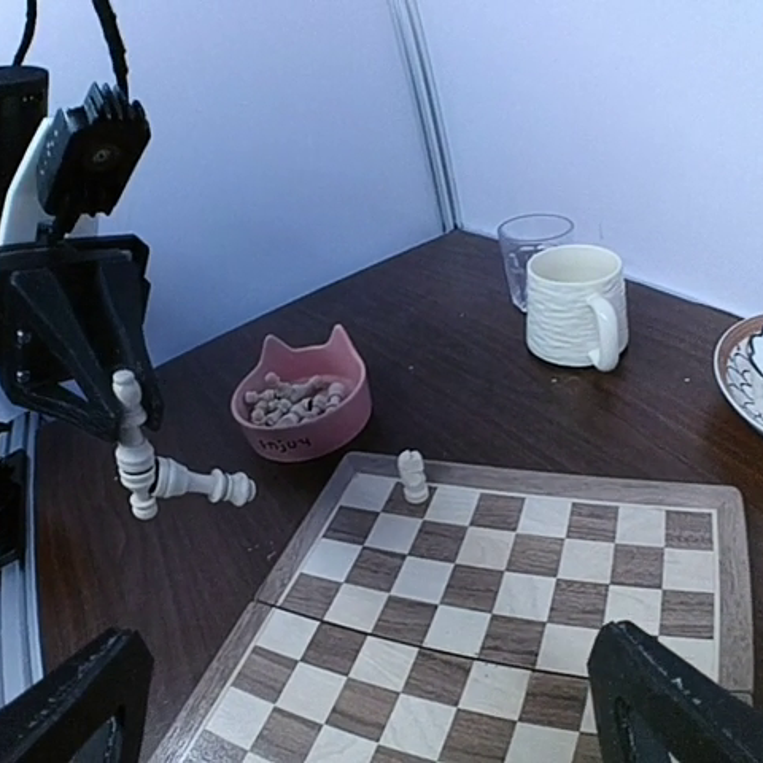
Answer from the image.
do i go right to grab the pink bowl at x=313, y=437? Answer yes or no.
No
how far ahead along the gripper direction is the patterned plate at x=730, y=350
About 29.7 cm
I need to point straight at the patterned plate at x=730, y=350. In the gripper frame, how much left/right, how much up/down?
Right: 30.7 cm and down: 4.4 cm
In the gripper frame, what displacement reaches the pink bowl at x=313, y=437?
Left: 4.3 cm, down: 13.5 cm and forward: 32.3 cm
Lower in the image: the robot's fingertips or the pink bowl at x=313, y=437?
The robot's fingertips
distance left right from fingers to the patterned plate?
Right: 30.7 cm
